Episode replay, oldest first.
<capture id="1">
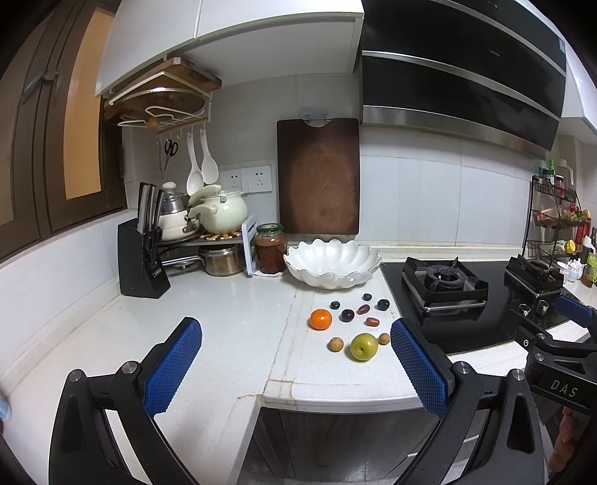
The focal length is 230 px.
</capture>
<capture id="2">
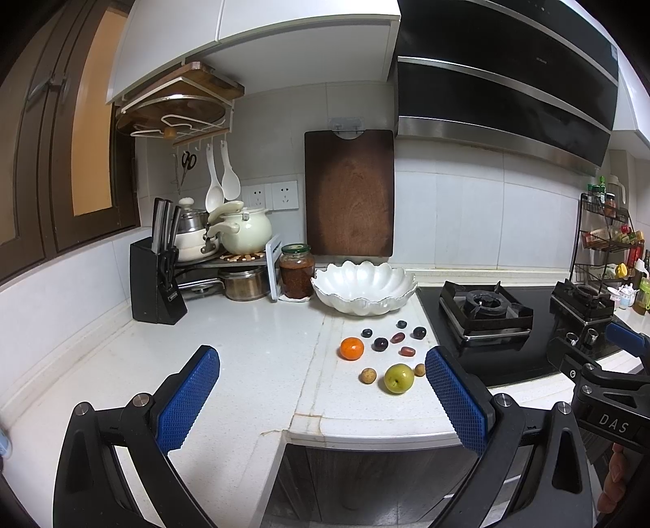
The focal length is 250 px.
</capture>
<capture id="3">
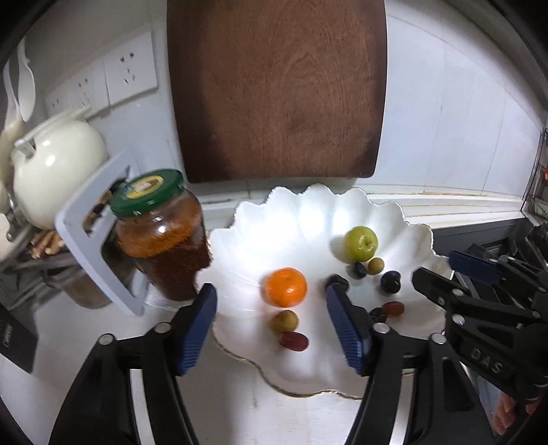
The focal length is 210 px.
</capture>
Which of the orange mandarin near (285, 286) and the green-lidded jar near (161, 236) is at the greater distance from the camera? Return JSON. {"estimate": "orange mandarin"}
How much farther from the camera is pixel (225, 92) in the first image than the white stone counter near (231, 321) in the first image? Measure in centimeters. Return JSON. {"estimate_cm": 17}
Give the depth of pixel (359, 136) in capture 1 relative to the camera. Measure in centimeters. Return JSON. {"estimate_cm": 66}
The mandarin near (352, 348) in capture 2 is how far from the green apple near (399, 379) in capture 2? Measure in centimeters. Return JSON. {"estimate_cm": 12}
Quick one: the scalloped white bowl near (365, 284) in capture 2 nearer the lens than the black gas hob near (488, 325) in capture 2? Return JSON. {"estimate": false}
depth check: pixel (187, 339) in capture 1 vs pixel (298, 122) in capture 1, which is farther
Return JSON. {"estimate": "pixel (298, 122) in capture 1"}
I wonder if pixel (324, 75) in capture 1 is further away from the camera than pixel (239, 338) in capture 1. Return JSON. {"estimate": true}
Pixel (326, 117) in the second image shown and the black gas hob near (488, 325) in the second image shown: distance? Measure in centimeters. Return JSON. {"estimate_cm": 72}
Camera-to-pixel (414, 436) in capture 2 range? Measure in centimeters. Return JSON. {"estimate_cm": 28}
